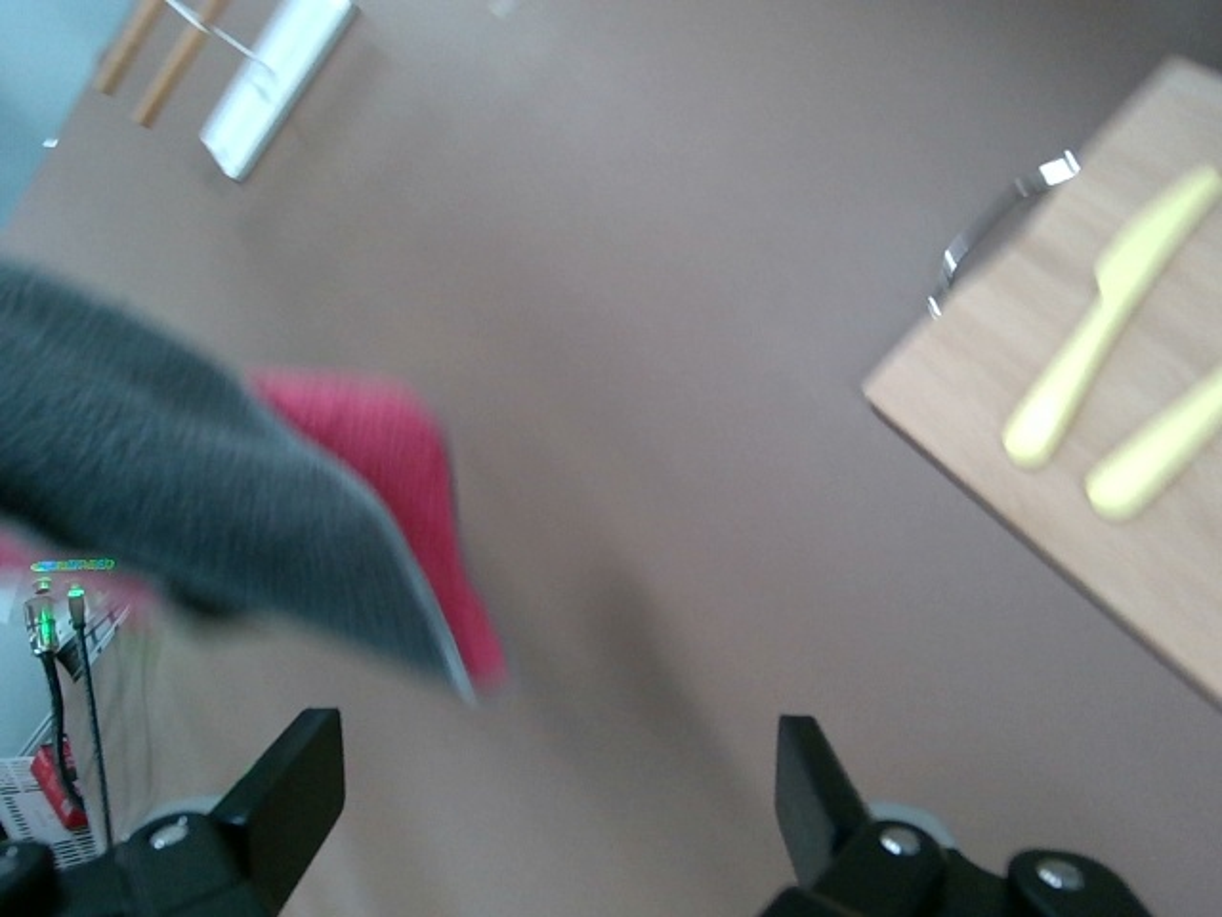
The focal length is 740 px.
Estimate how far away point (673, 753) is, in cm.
47.7
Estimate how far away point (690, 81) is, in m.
0.56
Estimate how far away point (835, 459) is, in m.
0.46
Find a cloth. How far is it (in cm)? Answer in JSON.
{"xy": [210, 497], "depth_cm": 24.6}
